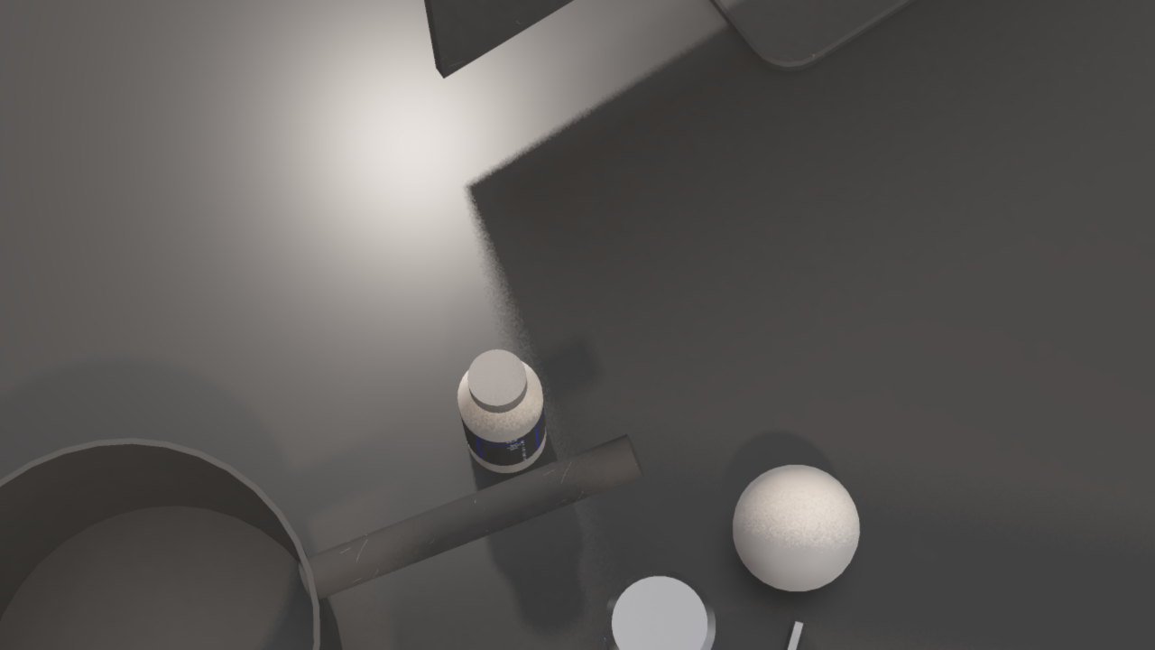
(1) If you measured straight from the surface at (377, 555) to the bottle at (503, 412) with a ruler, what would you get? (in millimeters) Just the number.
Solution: 105
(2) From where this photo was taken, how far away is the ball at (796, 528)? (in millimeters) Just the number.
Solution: 1014
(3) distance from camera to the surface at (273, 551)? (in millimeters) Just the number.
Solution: 1076
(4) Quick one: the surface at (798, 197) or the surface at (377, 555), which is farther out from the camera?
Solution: surface at (798, 197)
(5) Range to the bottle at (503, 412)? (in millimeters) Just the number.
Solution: 1011
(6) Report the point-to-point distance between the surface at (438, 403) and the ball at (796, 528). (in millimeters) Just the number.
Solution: 220
